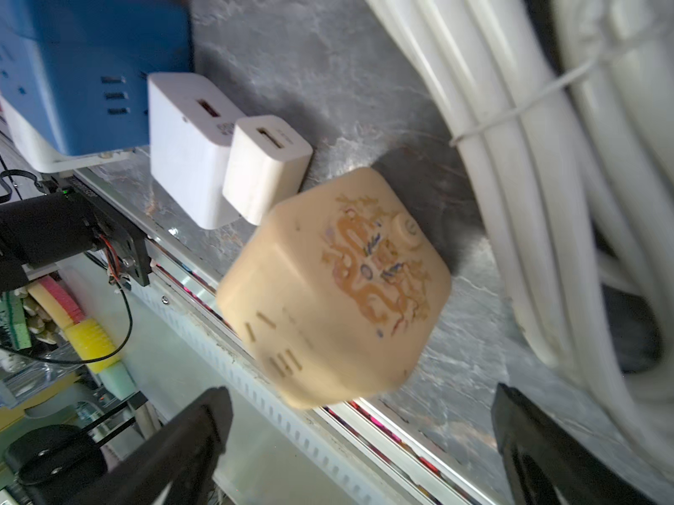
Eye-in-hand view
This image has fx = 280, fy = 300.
A string stretched from the surface at (233, 344) to the surface at (181, 91) would measure 19.4 centimetres.
The cream cube-shaped plastic plug seen at (332, 289) lies at a distance from the small white charger seen at (265, 168) of about 5.9 centimetres.
The additional distance from the camera to the small white charger seen at (265, 168), beyond the cream cube-shaped plastic plug seen at (332, 289), is 3.7 centimetres.
The surface at (41, 78) appears at a camera distance of 11.2 centimetres.
Measured from the camera, the farther of the surface at (543, 445) and the surface at (233, 344) is the surface at (233, 344).
